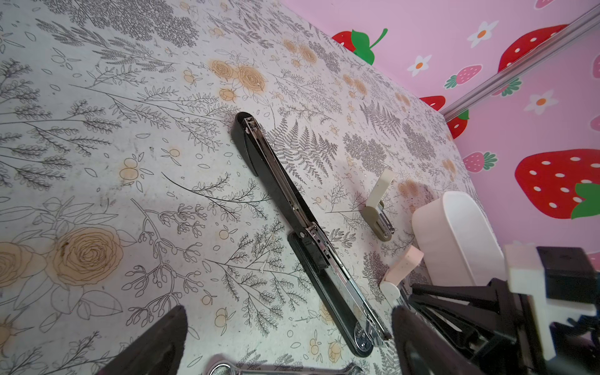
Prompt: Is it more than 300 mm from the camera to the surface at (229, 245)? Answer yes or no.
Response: no

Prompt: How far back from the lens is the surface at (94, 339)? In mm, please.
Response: 138

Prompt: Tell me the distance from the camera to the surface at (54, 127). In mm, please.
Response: 166

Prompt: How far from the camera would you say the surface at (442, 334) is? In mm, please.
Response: 248

